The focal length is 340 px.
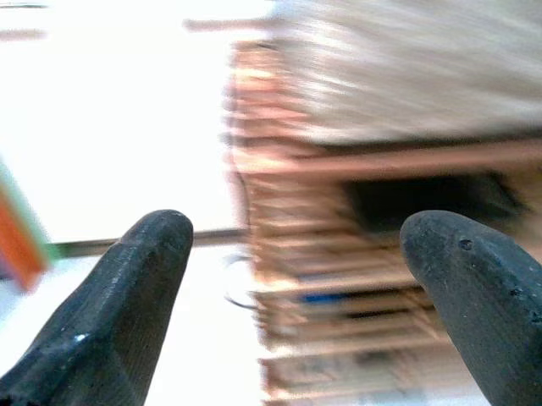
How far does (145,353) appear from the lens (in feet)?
0.23

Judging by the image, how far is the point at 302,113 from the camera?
324mm

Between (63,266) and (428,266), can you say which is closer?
(428,266)

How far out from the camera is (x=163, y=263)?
7.9 cm

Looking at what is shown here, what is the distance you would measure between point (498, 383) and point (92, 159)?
3.026ft

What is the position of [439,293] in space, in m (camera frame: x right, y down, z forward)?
(0.043, 0.024, 0.086)

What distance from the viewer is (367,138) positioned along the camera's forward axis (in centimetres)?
33.3

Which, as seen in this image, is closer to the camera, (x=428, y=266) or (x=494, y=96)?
(x=428, y=266)

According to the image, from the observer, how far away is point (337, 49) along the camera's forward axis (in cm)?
29.0

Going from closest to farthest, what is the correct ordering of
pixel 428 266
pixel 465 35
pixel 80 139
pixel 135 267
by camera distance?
pixel 135 267 < pixel 428 266 < pixel 465 35 < pixel 80 139

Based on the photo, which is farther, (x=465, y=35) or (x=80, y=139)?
(x=80, y=139)

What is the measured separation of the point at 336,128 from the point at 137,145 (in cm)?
63.8

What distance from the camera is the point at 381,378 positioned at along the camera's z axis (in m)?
0.79

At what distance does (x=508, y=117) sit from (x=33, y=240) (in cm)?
108.4

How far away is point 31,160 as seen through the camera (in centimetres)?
83.4

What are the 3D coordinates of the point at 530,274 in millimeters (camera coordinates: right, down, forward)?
(48, 14, 63)

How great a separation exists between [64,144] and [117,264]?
894 mm

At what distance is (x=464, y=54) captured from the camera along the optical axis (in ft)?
0.99

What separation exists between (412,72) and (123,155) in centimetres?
72.7

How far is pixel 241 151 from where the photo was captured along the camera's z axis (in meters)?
0.36

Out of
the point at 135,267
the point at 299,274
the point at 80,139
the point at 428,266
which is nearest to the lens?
the point at 135,267

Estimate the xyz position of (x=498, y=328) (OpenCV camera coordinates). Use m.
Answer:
(0.045, 0.026, 0.067)

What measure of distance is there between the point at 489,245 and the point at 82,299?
8.0 cm
